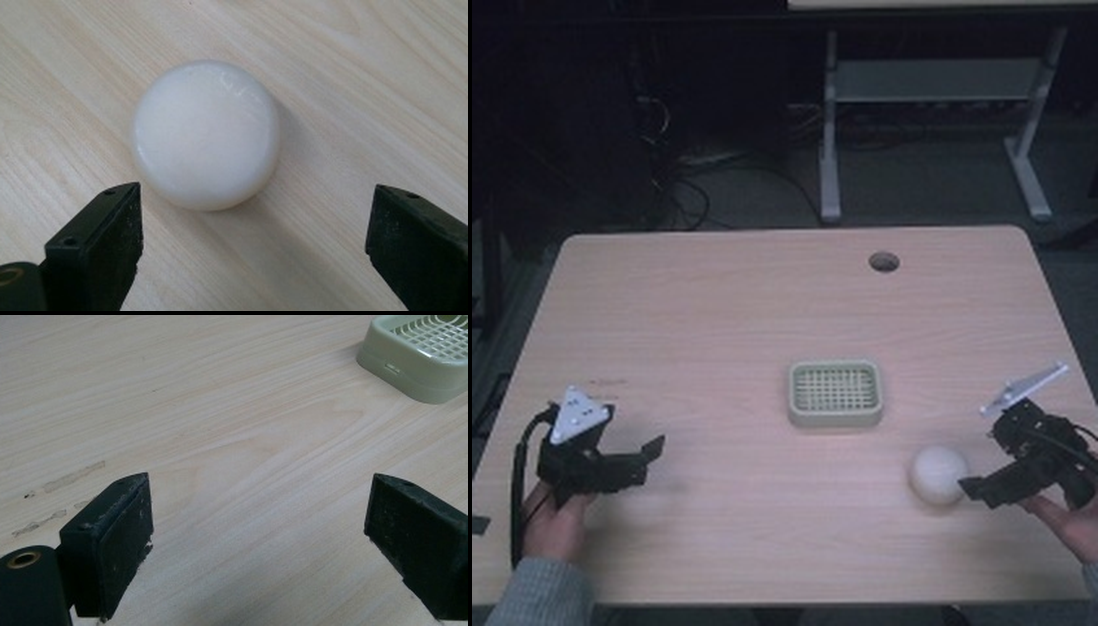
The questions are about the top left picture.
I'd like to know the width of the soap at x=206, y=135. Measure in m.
Just about 0.061m.
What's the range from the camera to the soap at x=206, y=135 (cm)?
About 13.3cm from the camera.
